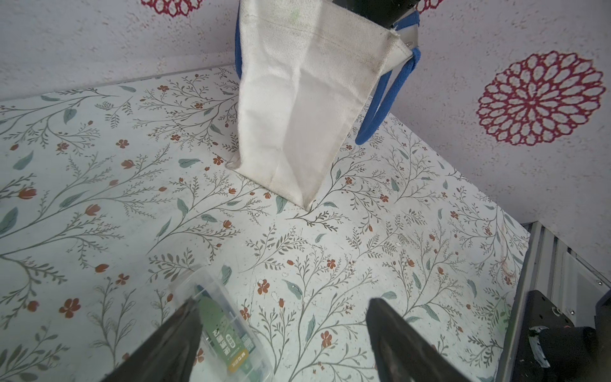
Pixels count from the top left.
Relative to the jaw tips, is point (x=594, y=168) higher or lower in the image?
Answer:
In the image, point (x=594, y=168) appears higher than the jaw tips.
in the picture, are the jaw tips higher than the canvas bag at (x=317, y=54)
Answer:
No.
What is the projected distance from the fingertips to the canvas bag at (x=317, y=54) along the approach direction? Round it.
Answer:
17 cm ahead.
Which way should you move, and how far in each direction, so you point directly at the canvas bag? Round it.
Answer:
Move the gripper 2 cm to the right and 10 cm up.
